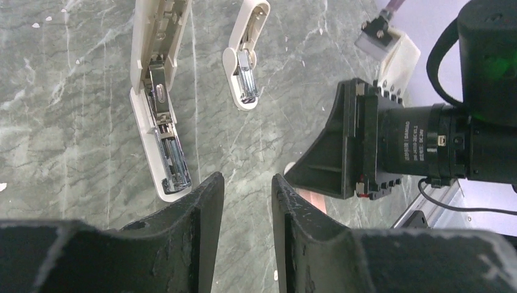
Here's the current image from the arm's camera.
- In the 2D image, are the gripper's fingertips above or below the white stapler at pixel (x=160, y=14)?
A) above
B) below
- B
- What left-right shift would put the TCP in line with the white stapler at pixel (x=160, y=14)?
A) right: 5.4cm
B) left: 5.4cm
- B
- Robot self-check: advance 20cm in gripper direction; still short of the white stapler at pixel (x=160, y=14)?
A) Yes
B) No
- B
